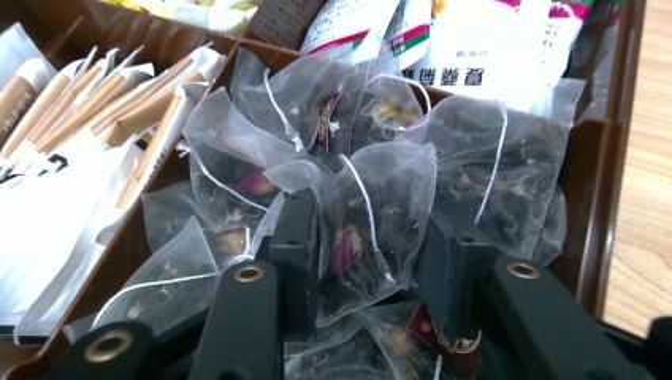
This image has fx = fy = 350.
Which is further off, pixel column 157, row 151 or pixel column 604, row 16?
pixel column 604, row 16

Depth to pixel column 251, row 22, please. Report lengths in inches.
5.3 inches

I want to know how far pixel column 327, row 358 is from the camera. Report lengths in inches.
3.9 inches

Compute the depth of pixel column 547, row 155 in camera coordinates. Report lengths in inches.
4.2 inches

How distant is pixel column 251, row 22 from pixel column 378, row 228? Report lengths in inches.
3.9 inches

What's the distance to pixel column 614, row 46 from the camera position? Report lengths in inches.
4.4 inches

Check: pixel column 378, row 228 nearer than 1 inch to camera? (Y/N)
N

